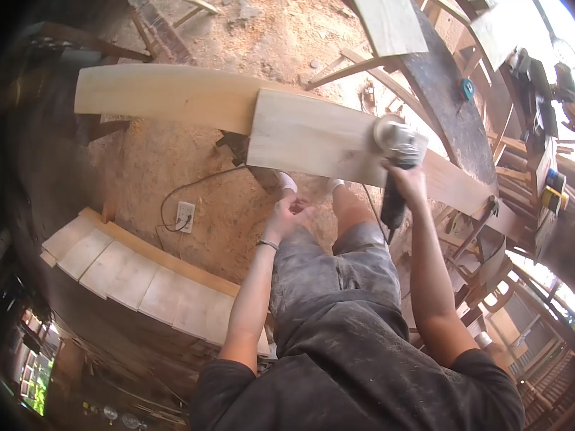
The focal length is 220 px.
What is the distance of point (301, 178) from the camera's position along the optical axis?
49.08 inches

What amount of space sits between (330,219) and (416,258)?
102.8 centimetres

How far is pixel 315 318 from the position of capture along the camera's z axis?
0.40 metres

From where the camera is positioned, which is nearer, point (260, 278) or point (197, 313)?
point (260, 278)

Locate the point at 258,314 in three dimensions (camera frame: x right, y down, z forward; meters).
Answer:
(-0.063, 0.207, 0.429)

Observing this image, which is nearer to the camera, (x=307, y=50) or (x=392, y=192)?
(x=392, y=192)

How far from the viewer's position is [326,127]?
1.499 ft

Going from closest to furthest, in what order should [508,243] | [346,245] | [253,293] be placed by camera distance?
[253,293] → [346,245] → [508,243]

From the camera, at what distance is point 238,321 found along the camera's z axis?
39.2cm

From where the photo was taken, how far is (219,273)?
1.47m

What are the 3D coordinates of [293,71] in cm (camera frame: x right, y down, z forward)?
(2.2, -74.6, 96.9)

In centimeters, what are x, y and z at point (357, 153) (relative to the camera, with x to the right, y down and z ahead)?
(16.3, -14.7, 48.8)

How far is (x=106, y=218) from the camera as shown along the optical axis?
3.388 feet

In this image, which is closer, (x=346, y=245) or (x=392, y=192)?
(x=392, y=192)

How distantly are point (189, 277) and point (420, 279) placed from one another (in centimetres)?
125.3

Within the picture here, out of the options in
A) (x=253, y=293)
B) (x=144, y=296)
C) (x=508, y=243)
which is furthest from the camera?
(x=508, y=243)

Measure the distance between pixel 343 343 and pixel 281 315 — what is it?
23.1cm

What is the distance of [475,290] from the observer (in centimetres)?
130.8

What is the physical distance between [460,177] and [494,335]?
4.21 meters

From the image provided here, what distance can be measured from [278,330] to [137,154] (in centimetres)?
120.7

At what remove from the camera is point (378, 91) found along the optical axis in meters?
1.03

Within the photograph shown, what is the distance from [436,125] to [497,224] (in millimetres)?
638

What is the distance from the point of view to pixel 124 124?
2.976 feet
